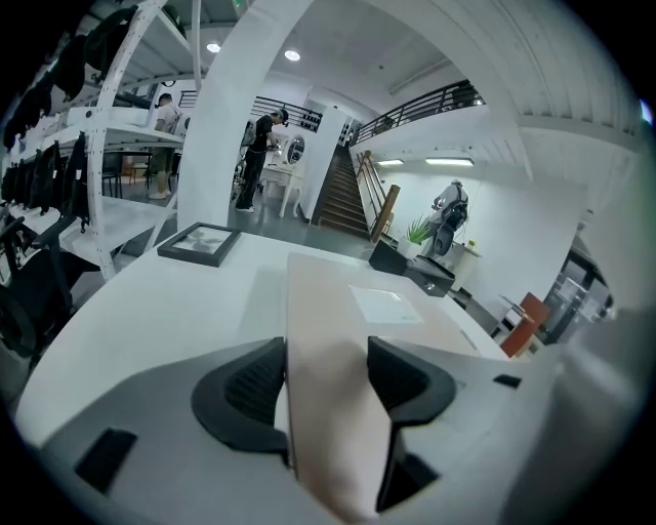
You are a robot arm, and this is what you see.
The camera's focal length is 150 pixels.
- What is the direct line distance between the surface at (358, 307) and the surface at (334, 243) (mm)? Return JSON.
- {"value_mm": 2462}
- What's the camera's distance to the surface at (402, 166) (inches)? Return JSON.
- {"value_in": 172.9}
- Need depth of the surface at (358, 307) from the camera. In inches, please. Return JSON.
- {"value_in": 5.4}
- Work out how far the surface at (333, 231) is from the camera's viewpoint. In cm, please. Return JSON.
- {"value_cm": 311.5}
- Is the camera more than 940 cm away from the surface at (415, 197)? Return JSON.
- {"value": false}
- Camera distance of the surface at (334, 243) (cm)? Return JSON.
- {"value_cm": 256.6}
